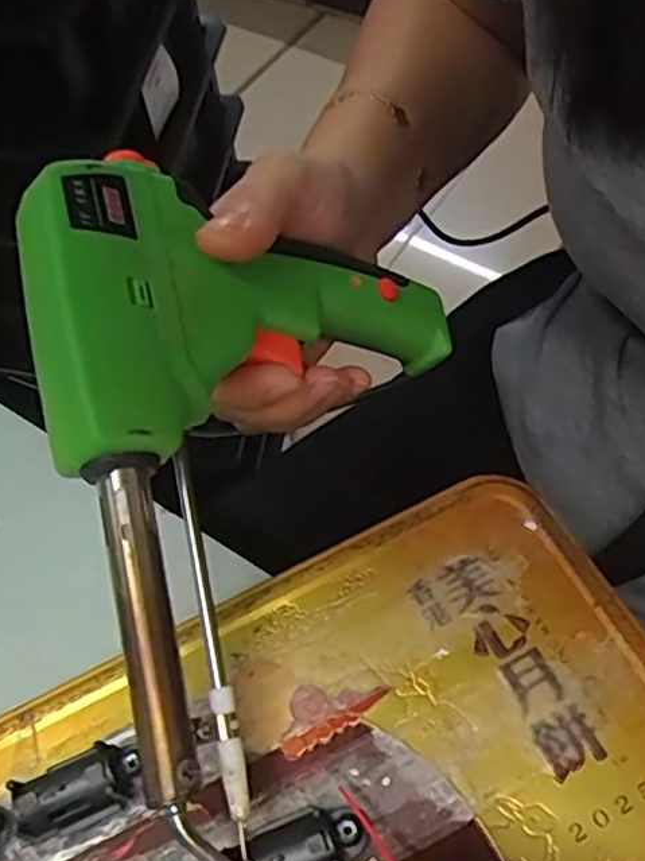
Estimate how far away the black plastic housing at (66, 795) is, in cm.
20.1
